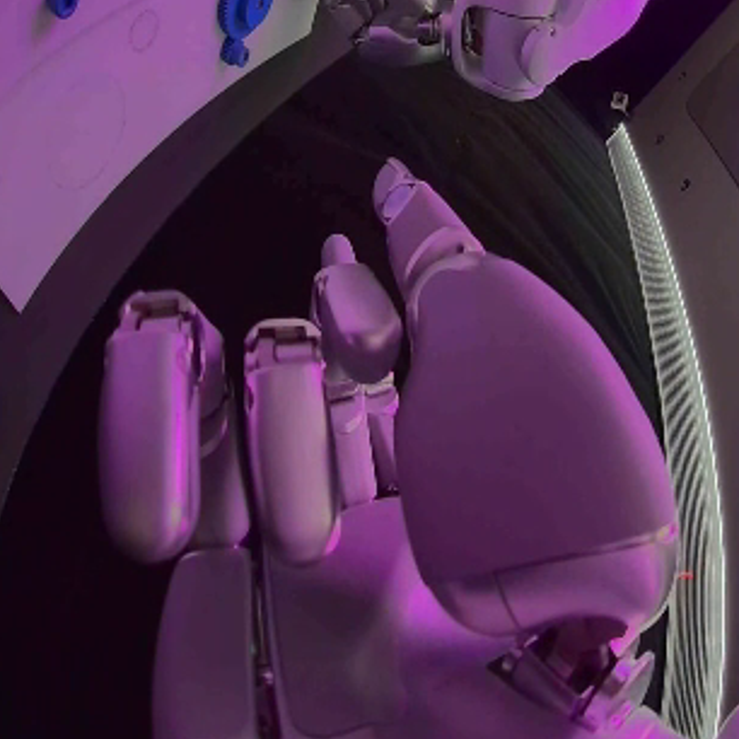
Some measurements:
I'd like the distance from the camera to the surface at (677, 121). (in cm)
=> About 135.7 cm from the camera.
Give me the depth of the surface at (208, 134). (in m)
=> About 0.295 m from the camera.
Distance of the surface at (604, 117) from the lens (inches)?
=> Maybe 79.6 in.
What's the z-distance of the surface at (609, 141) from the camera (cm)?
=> It's 206.5 cm away.
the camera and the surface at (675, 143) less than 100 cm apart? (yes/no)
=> no
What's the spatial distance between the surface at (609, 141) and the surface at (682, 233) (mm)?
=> About 1357 mm apart.
